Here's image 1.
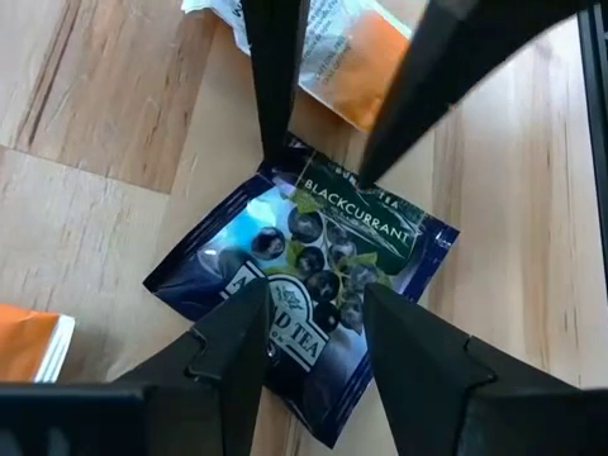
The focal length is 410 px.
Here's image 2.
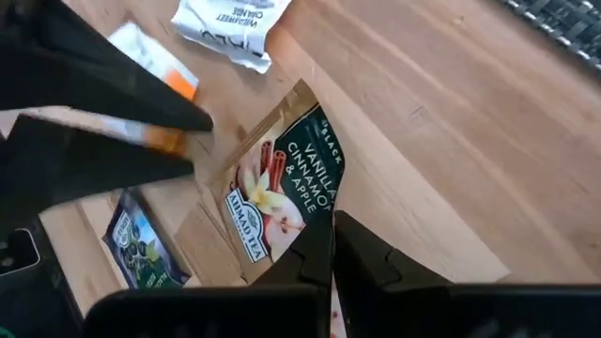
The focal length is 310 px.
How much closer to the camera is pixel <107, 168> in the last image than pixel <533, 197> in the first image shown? 4.1 cm
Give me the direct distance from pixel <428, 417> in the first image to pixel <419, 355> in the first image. 1.1 cm
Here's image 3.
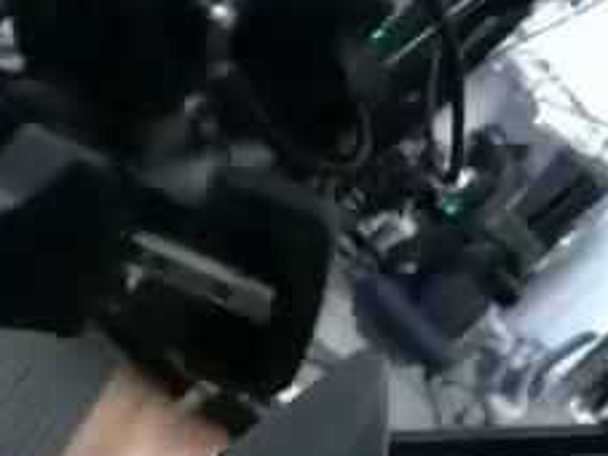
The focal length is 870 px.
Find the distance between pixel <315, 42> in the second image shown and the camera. 11.2 cm
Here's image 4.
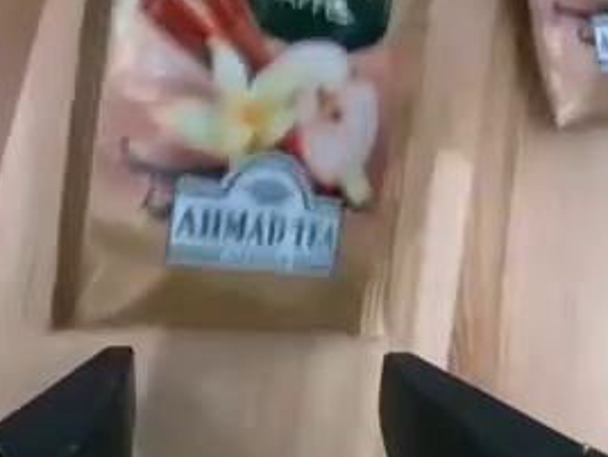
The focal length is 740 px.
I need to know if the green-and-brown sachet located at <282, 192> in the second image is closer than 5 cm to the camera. No
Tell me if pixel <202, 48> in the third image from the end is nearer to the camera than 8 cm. No
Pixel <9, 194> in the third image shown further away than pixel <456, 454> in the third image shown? No
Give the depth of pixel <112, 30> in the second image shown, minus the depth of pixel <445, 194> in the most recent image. 4.1 cm
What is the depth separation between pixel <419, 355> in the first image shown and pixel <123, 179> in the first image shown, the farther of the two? 3.4 cm
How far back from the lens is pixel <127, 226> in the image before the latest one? 26.2 cm
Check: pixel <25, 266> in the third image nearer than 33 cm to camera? Yes
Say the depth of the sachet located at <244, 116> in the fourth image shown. 11.0 cm
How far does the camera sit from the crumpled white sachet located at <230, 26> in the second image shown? 12.7 cm
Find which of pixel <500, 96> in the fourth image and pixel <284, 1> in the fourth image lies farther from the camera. Pixel <500, 96> in the fourth image
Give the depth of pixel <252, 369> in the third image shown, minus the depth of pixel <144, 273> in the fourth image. 15.3 cm
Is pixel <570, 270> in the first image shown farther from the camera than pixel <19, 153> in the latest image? Yes
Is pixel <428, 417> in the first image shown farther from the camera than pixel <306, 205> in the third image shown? No
